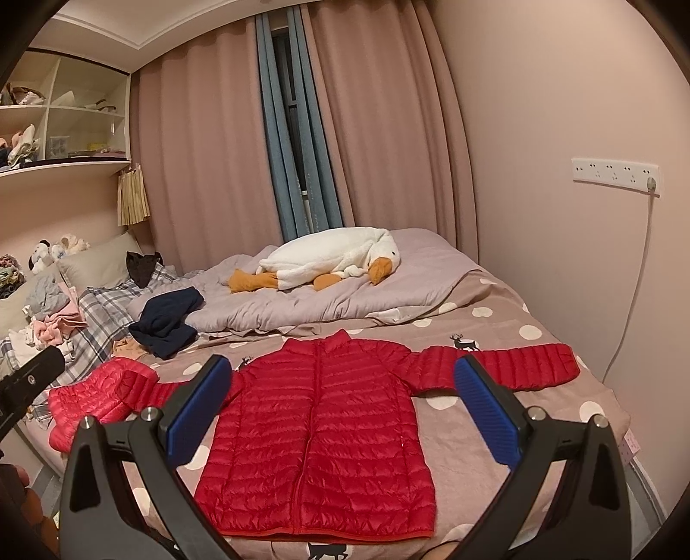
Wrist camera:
### How far into the scene is the spot at pixel <196, 88>, counting from the camera? Tell me briefly.
Maybe 1.26 m.

### How far into the scene is the spot at pixel <376, 367>, counting from the camera? Tell me briefly.
Maybe 0.59 m.

### How far into the scene is the spot at pixel <170, 101>, counting from the camera? Tell me briefly.
Maybe 1.27 m.

### How far into the scene is the spot at pixel <392, 318>, counting from the camera? Tell me briefly.
Maybe 0.81 m.

